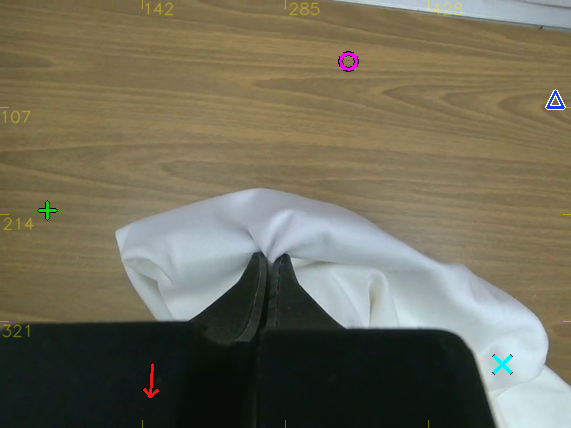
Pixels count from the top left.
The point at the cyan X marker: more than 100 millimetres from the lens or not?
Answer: yes
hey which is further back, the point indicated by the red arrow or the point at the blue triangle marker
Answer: point at the blue triangle marker
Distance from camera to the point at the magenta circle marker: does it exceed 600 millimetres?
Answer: no
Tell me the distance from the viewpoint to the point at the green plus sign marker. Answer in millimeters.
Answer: 250
